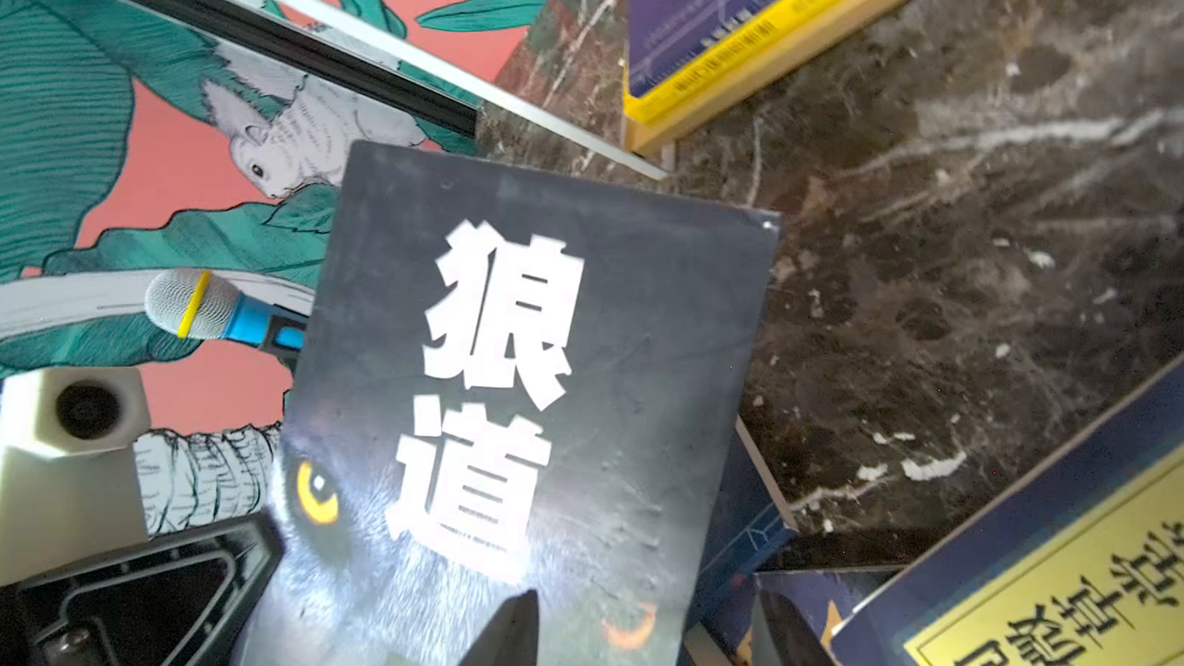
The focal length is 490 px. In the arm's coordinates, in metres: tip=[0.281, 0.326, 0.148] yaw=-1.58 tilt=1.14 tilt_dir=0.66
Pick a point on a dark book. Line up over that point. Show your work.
Dark book: pixel (473, 475)
Going straight down, the gripper lands at: (940, 572)
Gap right in the image ~ -0.065 m
Gap up in the image ~ 0.028 m
Image right, in the arm's axes = (cos(yaw), sin(yaw)) = (cos(-1.58), sin(-1.58)) = (-0.009, -1.000)
Image up, in the arm's axes = (-sin(yaw), cos(yaw)) = (1.000, -0.009)
Move = gap right * image right + gap up * image up = -0.065 * (-0.009, -1.000) + 0.028 * (1.000, -0.009) = (0.029, 0.065) m
New position = tip + move = (0.281, 0.326) + (0.029, 0.065) = (0.310, 0.391) m
Distance to move = sqrt(0.029**2 + 0.065**2) = 0.071 m
Already lined up (within 0.02 m)? 0.071 >= 0.02, so no
